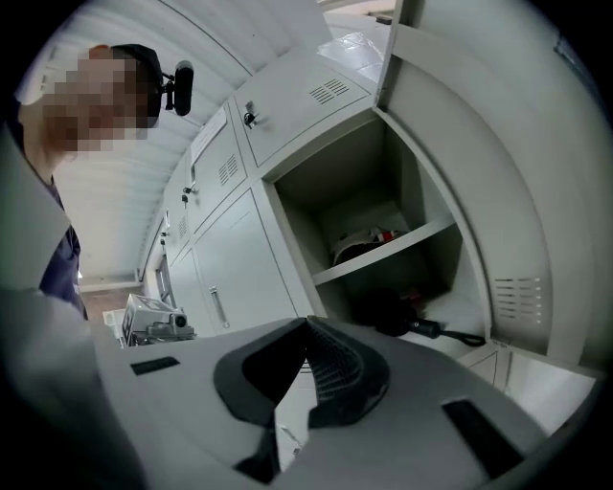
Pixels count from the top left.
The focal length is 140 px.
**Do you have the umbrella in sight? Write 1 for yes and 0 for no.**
1

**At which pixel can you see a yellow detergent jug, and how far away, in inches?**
Can't see any yellow detergent jug.

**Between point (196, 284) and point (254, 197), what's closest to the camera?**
Point (254, 197).

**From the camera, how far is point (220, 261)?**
12.1 inches.

